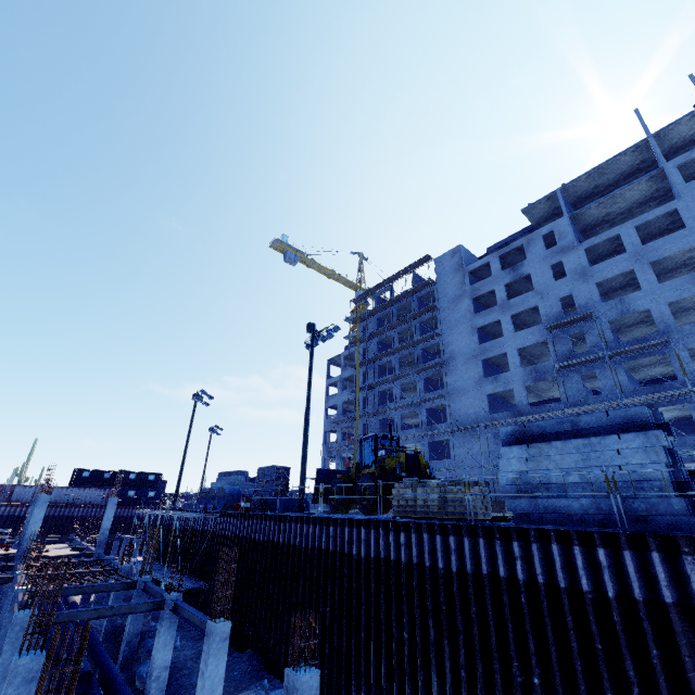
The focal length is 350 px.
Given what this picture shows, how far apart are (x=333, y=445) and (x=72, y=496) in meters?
37.5

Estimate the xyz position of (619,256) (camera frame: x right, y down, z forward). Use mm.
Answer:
(24402, -8134, 31172)

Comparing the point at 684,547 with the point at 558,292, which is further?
the point at 558,292

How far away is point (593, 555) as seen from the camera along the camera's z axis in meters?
8.24

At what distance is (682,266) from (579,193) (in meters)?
13.0

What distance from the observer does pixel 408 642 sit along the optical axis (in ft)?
35.8

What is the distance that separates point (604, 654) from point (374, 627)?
7091 mm

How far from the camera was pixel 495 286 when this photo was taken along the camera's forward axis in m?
40.0

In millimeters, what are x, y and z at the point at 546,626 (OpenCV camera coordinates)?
(4820, 6738, 8406)

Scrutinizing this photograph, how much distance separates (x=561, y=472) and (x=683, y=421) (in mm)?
32238

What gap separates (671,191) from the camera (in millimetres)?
32875

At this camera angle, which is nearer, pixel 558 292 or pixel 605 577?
pixel 605 577

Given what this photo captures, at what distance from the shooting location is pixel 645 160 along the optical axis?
3434 cm

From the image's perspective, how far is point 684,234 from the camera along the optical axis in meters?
28.1

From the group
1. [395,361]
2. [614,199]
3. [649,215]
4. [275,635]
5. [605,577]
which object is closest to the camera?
[605,577]

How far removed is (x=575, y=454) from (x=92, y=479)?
67.4 metres

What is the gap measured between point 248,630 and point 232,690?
2855 mm

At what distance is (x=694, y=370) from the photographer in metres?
25.3

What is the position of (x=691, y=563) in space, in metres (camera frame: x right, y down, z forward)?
(6.88, 4.32, 6.96)

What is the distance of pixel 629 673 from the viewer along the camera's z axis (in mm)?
7156

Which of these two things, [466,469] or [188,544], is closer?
[188,544]

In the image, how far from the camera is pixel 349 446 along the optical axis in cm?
4831

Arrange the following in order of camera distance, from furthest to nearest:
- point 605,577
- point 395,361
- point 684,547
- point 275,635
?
point 395,361, point 275,635, point 605,577, point 684,547
